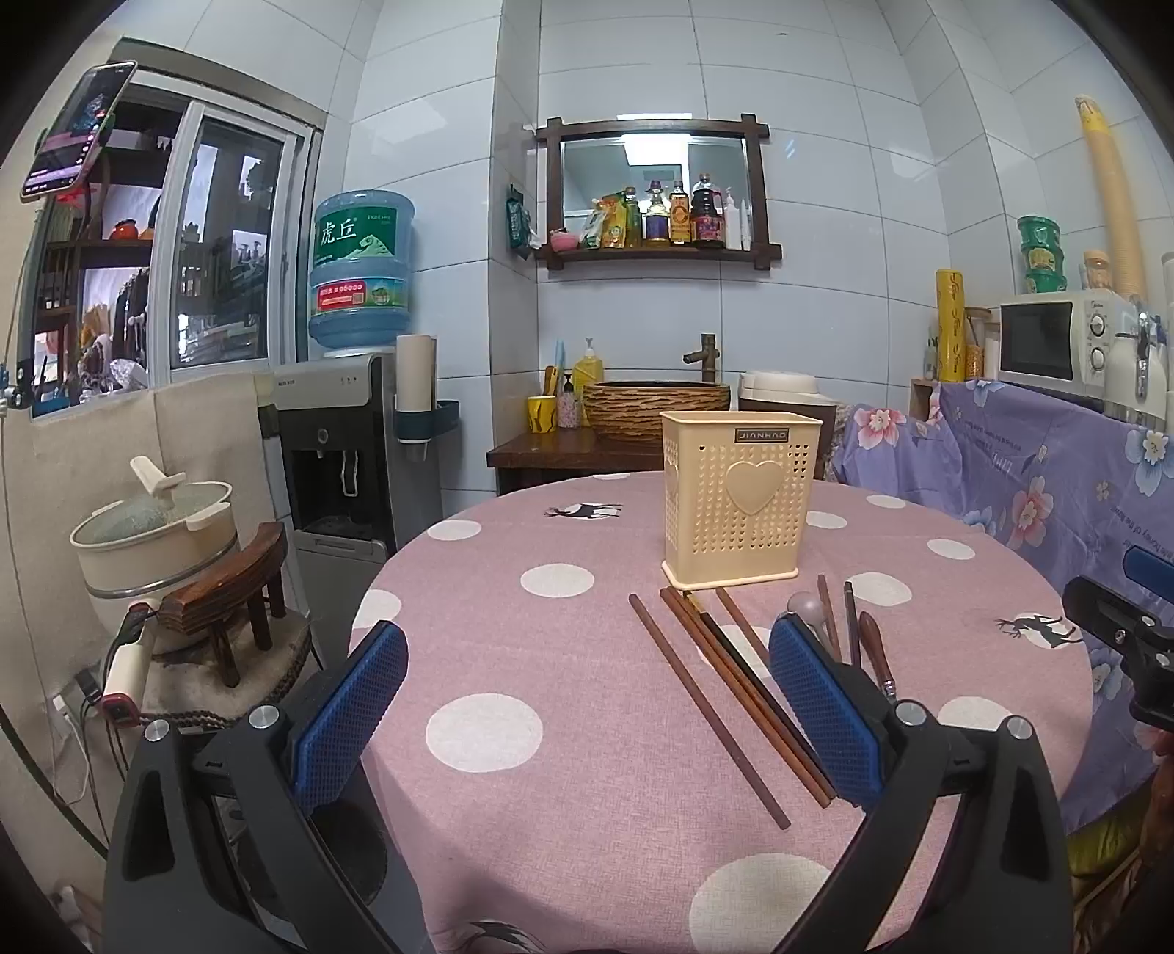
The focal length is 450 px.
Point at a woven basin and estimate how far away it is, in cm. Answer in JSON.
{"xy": [621, 409], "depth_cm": 102.8}
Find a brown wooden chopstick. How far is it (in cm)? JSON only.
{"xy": [752, 776], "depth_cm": 19.3}
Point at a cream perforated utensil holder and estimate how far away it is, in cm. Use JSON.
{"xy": [735, 468], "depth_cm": 36.8}
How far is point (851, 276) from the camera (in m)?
1.169
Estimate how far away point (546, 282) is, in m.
1.364
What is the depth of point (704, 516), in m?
0.381
